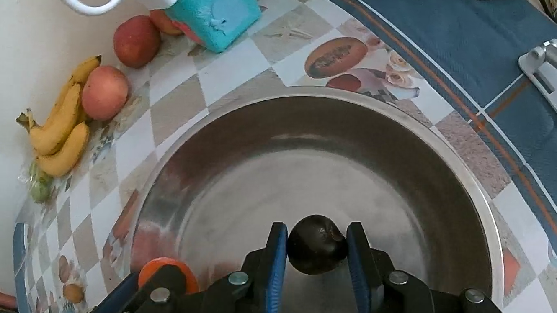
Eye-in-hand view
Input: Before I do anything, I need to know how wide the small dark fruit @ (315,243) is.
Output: 2.7 cm.
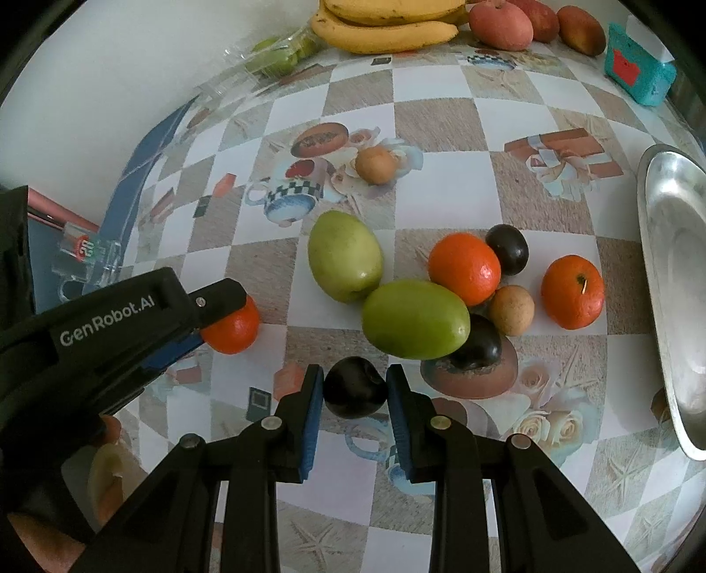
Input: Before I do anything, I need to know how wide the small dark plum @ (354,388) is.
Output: 2.6 cm.
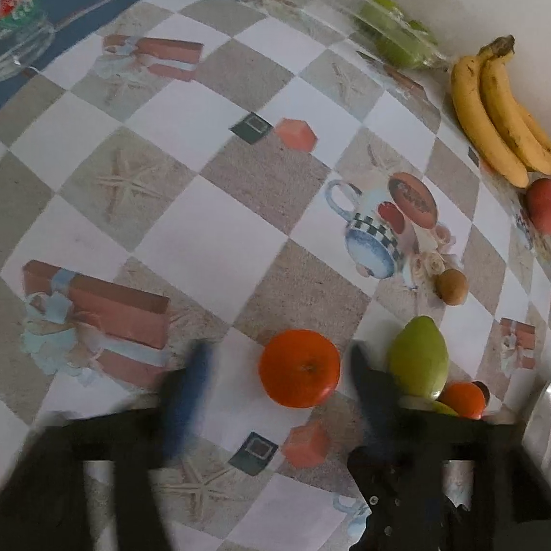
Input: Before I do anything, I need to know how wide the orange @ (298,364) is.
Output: 3.9 cm.
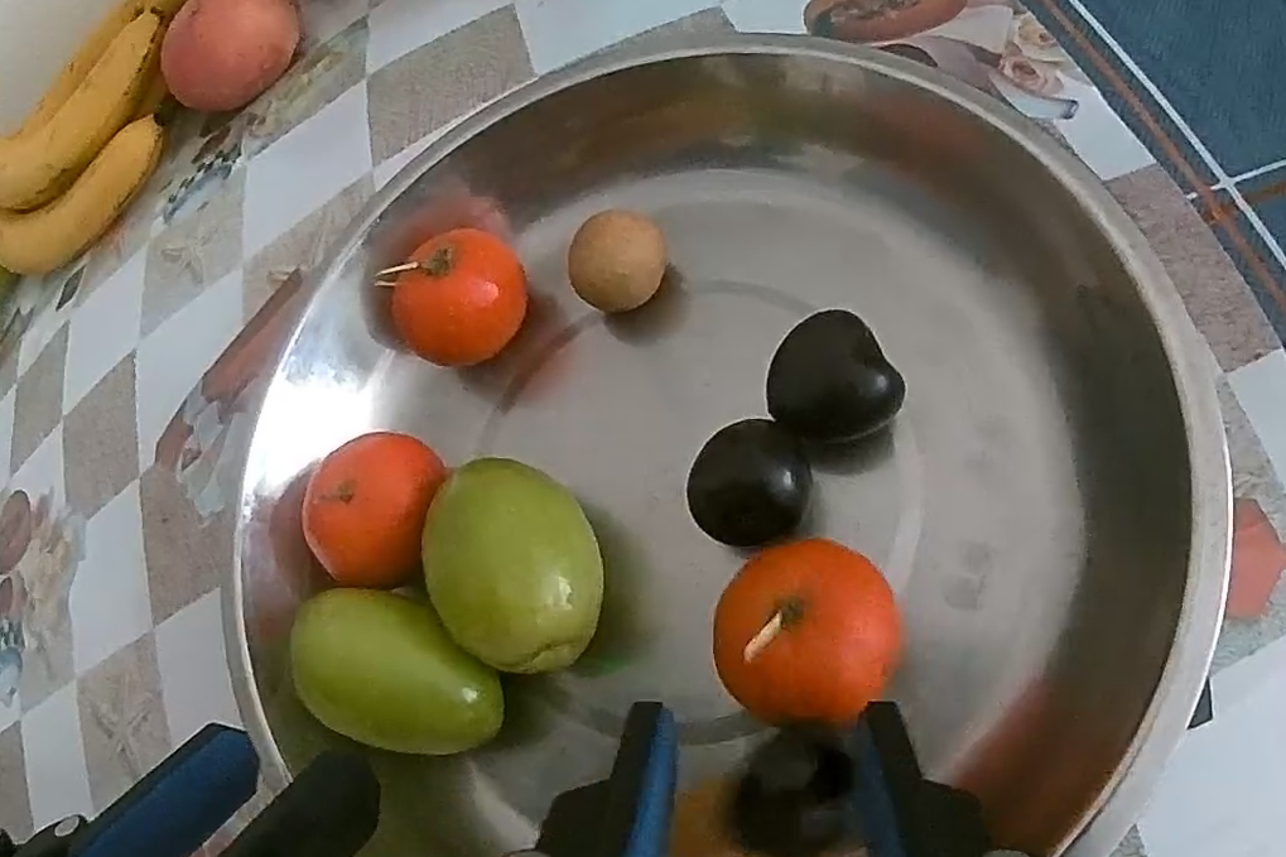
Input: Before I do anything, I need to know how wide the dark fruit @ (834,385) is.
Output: 2.7 cm.
